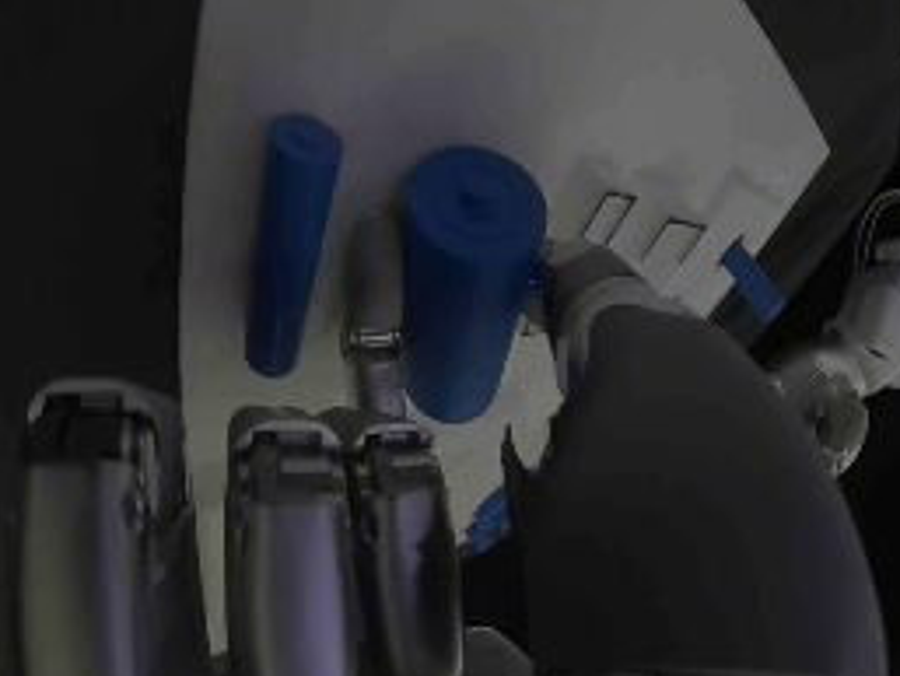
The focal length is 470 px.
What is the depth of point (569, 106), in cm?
11.2
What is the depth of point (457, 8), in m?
0.079
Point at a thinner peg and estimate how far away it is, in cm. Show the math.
Location: (292, 246)
Endpoints: (266, 376), (309, 117)
Size in pixels = √((309 − 266)² + (376 − 117)²) = 263 px
Physical size ≈ 4.9 cm
Distance = focal length × physical size / size in pixels = 470 × 4.9 / 263 = 8.8 cm
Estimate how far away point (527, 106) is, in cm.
10.5
